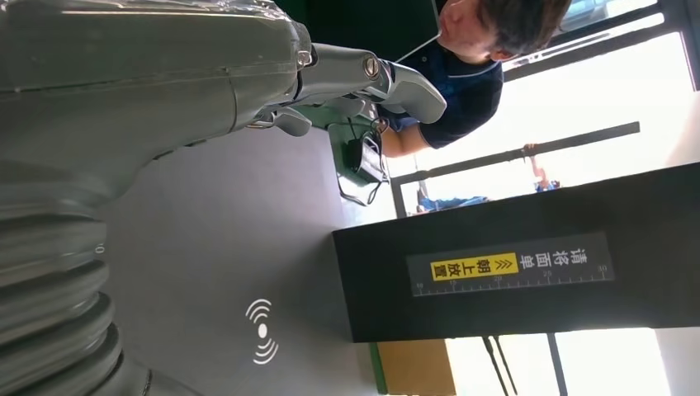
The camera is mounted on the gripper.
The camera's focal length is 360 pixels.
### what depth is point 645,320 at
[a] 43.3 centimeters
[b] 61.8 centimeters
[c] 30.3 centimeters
[c]

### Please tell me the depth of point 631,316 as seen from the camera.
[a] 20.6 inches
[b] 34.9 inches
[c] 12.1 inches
[c]

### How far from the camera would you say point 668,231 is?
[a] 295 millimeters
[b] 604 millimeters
[a]

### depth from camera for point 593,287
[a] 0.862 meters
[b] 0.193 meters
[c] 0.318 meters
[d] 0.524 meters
[c]

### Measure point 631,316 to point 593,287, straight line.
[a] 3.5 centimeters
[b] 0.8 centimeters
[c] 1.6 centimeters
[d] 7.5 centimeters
[a]

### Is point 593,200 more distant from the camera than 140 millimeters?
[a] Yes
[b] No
[a]

